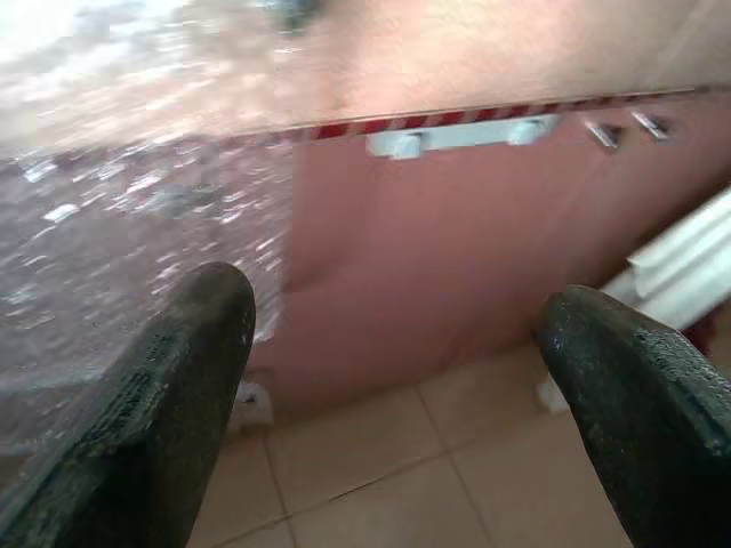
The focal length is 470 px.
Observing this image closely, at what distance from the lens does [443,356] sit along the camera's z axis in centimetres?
77.4

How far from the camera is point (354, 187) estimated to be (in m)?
0.296

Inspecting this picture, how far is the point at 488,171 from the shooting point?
1.138ft

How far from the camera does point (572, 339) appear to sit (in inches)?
3.47

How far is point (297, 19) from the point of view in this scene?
0.157 meters

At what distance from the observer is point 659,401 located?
63 millimetres

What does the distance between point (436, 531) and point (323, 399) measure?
0.322 metres

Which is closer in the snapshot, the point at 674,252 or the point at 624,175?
the point at 624,175

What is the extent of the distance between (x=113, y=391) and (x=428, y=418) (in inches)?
34.10

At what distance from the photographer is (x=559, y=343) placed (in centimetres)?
9.4

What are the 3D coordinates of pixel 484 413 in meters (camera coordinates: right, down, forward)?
(0.223, 0.272, 0.887)

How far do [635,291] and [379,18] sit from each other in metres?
0.604

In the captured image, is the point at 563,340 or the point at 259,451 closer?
the point at 563,340

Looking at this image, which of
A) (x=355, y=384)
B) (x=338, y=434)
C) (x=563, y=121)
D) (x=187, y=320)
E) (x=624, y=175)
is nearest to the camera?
(x=187, y=320)

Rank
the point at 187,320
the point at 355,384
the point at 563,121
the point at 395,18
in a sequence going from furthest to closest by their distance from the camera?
the point at 355,384
the point at 563,121
the point at 395,18
the point at 187,320

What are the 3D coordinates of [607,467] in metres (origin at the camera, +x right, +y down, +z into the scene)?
(0.040, 0.032, 0.076)

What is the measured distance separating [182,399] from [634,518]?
0.228 ft

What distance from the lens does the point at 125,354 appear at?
0.218ft

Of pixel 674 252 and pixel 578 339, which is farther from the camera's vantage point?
pixel 674 252

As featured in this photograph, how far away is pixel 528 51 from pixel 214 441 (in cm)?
21.8

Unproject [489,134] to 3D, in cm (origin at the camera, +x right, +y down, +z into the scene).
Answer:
(7.7, -9.0, 29.4)

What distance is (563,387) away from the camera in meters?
0.091

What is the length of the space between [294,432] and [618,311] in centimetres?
83.9
